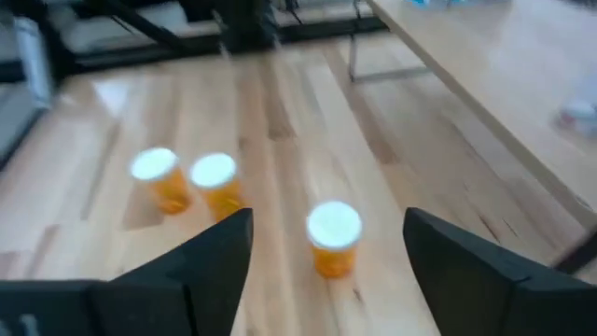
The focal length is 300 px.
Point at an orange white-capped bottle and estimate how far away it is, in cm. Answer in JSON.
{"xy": [334, 224], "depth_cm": 25.2}
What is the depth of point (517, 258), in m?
0.07
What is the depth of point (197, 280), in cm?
6.2
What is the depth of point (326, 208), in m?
0.26
